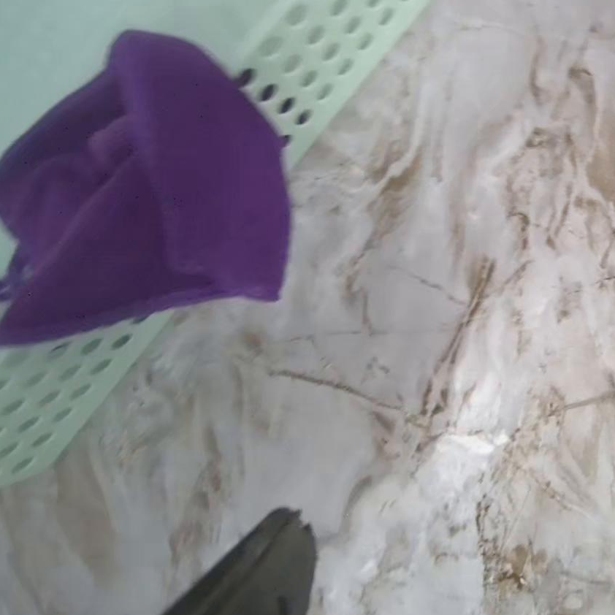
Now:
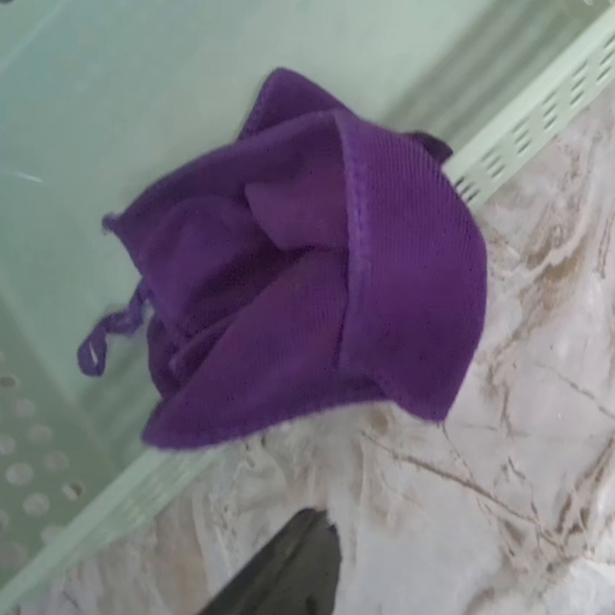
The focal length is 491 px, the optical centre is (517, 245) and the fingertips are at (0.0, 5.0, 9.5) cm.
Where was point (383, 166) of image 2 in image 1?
[155, 66]
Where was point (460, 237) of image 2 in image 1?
[242, 118]
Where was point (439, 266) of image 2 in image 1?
[225, 147]
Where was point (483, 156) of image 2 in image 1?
[261, 47]
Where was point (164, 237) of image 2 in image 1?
[31, 200]
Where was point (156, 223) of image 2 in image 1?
[21, 188]
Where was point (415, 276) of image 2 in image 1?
[201, 157]
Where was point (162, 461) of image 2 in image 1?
[7, 356]
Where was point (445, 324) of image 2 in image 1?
[251, 205]
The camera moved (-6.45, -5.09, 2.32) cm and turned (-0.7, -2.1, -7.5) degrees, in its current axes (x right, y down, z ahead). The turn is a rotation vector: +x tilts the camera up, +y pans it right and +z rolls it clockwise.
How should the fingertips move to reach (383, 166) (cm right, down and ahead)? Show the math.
Match in image 1: (155, 66)
Lens distortion: small
Corrected for the turn = (155, 66) rotated by (0.7, 2.1, 7.5) degrees = (206, 20)
Disparity in x = 206 - 383 = -177 px
Pixels from centre = 206 - 517 = -311 px
Depth = (focal length * move right - pixels from centre * move ahead) / disparity = (491 * (-6.45) - (-311) * 2.32) / (-177) = (-3166.95 - (-721.52)) / (-177) = -2445.43 / (-177) = 13.8 cm
Right of the camera = (x - centre x) * depth / focal length = (383 - 517) * 13.8 / 491 = -3.8 cm
Down from the camera = (y - centre y) * depth / focal length = (166 - 245) * 13.8 / 491 = -2.2 cm
Offset = (right, down, depth) - fingertips = (-3.8, -2.2, 13.8) - (0.0, 5.0, 9.5) = (-3.8, -7.2, 4.3) cm
Between the fingers? no
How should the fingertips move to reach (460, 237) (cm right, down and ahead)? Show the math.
Match in image 1: (242, 118)
Lens distortion: small
Corrected for the turn = (242, 118) rotated by (0.7, 2.1, 7.5) degrees = (283, 81)
Disparity in x = 283 - 460 = -177 px
Pixels from centre = 283 - 517 = -234 px
Depth = (focal length * move right - pixels from centre * move ahead) / disparity = (491 * (-6.45) - (-234) * 2.32) / (-177) = (-3166.95 - (-542.88)) / (-177) = -2624.07 / (-177) = 14.8 cm
Right of the camera = (x - centre x) * depth / focal length = (460 - 517) * 14.8 / 491 = -1.7 cm
Down from the camera = (y - centre y) * depth / focal length = (237 - 245) * 14.8 / 491 = -0.2 cm
Offset = (right, down, depth) - fingertips = (-1.7, -0.2, 14.8) - (0.0, 5.0, 9.5) = (-1.7, -5.2, 5.3) cm
Between the fingers? no
